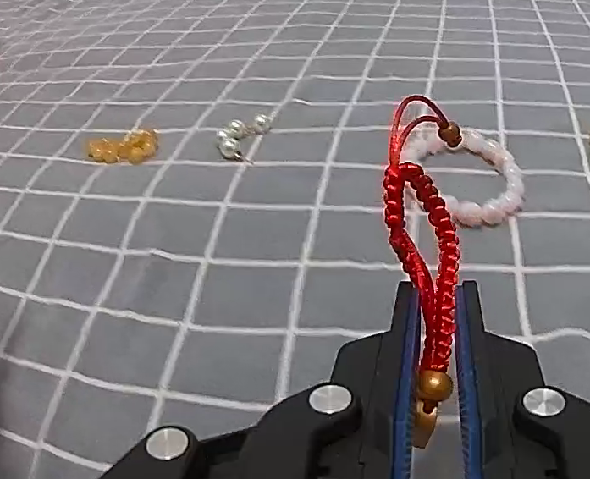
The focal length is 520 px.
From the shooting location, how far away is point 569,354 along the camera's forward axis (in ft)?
0.622

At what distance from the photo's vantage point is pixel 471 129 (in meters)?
0.302

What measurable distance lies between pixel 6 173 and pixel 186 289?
197 millimetres

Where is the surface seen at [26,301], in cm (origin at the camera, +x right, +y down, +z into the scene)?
(-14.6, 3.6, 25.3)

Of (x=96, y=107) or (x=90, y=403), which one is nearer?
(x=90, y=403)

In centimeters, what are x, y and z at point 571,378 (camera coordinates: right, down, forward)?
(10.6, 5.9, 18.2)

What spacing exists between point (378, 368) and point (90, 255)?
0.224m

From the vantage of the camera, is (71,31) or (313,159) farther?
(71,31)

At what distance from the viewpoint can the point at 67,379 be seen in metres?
0.217

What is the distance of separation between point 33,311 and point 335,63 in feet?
0.936

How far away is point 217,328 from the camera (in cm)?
22.8

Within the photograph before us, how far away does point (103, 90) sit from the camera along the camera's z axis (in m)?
0.414

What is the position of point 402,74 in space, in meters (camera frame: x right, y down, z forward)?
(0.078, -0.123, 0.371)

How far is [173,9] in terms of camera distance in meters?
0.556

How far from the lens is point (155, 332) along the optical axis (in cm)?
23.1

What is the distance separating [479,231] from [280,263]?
0.098m

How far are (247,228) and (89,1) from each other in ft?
1.835

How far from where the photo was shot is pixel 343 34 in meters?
0.445

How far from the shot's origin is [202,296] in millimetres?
241

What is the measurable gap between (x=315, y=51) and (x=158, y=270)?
9.93 inches

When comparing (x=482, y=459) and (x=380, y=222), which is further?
(x=380, y=222)

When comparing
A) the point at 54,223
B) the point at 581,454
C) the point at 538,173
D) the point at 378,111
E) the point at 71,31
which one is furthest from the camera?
the point at 71,31

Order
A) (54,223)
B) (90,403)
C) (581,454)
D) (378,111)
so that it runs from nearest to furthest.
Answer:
(581,454)
(90,403)
(54,223)
(378,111)
